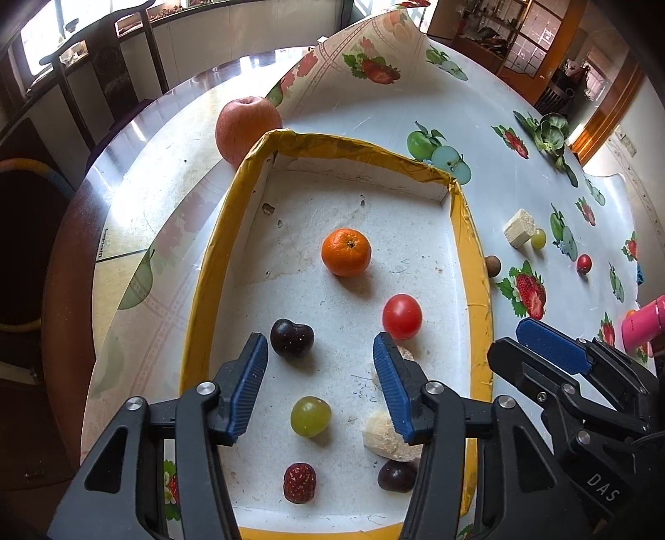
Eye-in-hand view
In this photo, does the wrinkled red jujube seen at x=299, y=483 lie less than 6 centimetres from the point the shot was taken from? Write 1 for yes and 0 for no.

0

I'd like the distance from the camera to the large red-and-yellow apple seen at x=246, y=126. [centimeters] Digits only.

19.4

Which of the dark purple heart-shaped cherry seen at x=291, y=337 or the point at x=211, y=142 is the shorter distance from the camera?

dark purple heart-shaped cherry seen at x=291, y=337

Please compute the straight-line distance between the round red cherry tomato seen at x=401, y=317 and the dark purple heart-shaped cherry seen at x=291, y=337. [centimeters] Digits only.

7.4

